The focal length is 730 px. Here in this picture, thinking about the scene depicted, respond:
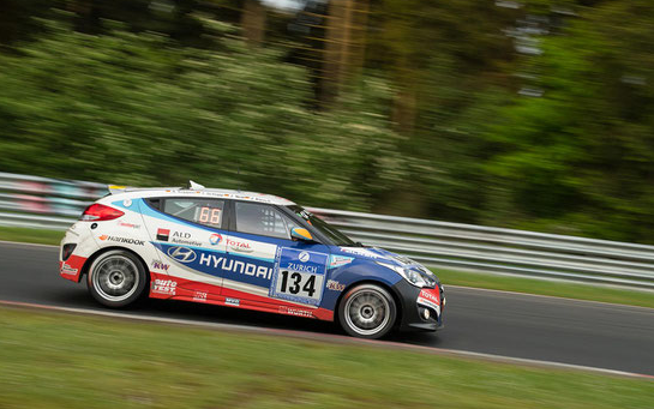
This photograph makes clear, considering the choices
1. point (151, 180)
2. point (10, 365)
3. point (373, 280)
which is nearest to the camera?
point (10, 365)

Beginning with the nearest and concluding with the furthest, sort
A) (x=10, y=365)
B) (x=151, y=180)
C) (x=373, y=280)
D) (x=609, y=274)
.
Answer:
(x=10, y=365) < (x=373, y=280) < (x=609, y=274) < (x=151, y=180)

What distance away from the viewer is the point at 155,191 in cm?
886

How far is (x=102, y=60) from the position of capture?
20409 mm

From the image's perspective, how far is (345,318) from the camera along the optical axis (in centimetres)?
833

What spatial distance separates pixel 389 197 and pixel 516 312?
913cm

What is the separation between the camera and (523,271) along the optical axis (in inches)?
600

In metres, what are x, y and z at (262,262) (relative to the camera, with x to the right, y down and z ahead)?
(-0.73, 0.65, 8.32)

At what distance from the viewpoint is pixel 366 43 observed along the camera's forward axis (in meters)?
22.5

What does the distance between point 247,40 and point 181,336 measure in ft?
50.5

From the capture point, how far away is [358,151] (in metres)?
19.4

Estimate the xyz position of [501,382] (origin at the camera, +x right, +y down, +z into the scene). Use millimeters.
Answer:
(1595, 1628, 6720)

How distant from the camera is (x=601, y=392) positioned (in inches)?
265

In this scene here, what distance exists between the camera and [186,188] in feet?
29.6

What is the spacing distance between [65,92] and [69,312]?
1304 cm

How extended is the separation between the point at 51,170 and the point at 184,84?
4231mm

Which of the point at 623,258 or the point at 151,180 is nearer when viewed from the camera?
the point at 623,258

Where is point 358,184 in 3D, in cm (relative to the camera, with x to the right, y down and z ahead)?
(83, -54, 1956)

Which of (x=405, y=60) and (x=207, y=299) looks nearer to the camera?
(x=207, y=299)

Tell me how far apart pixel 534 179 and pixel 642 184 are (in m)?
2.73

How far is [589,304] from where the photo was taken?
12.9 meters

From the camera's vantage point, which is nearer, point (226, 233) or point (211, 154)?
point (226, 233)

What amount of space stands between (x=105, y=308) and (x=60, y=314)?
2.27 feet
